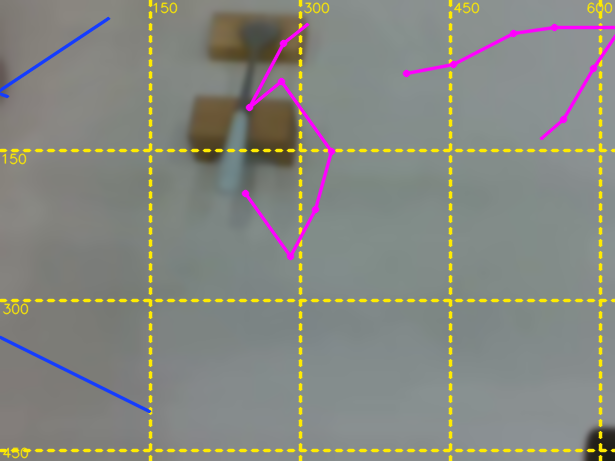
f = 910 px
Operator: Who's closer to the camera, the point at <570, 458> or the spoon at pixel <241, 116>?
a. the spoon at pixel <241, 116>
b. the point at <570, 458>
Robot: b.
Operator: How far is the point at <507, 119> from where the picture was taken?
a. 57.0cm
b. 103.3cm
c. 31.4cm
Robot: a.
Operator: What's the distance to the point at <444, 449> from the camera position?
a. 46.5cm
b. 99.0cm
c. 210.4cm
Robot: a.
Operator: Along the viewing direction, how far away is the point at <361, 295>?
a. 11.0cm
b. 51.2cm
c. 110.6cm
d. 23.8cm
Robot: b.
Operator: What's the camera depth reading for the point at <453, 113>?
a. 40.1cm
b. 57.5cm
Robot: b.
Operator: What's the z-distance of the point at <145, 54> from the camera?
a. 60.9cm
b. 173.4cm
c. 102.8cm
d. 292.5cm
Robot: a.
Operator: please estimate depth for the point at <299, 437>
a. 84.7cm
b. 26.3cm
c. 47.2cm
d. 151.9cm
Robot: c.
